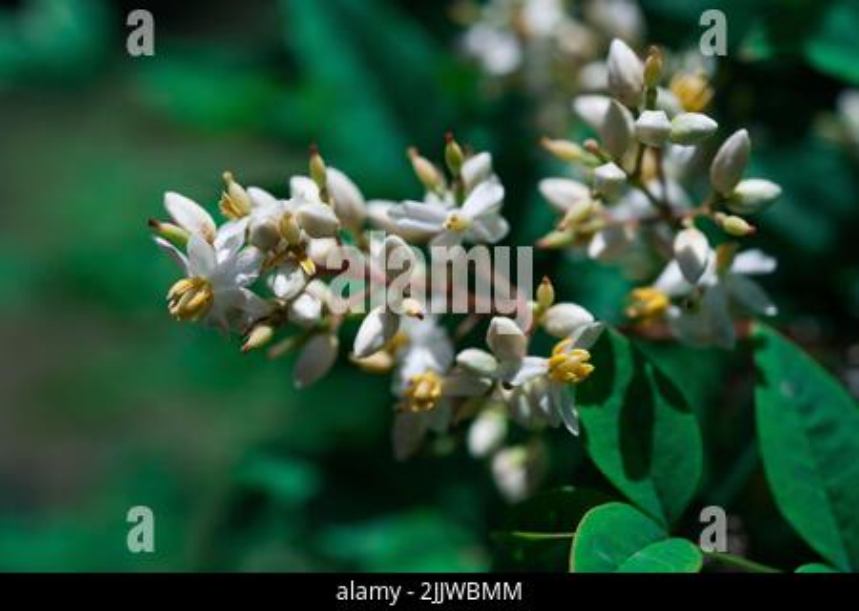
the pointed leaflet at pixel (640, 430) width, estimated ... 0.013 m
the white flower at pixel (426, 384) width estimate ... 0.011 m
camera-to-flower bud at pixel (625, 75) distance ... 0.203 m
